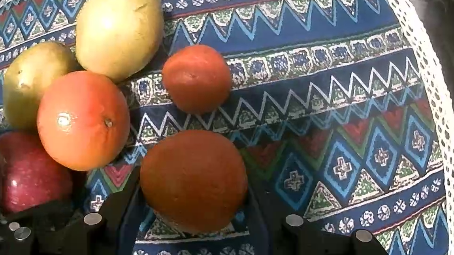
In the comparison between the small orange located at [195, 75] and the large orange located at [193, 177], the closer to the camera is the large orange.
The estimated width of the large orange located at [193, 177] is 1.7 inches.
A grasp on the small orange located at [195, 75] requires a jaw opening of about 1.6 inches.
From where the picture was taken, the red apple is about 4.9 inches away.
